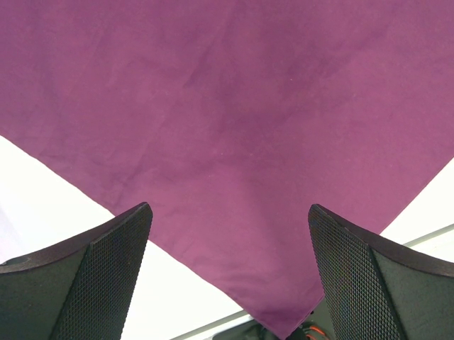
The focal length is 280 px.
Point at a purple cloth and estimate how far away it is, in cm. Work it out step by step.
Position in the image: (232, 115)
Endpoints: (52, 169), (440, 169)
Span in pixels = 440 - 52 = 388 px
Real span ≈ 48.1 cm
Depth = focal length * real span / span in pixels = 280 * 48.1 / 388 = 34.7 cm
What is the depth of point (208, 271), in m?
0.37
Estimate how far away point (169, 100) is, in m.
0.33
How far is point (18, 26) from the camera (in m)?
0.32
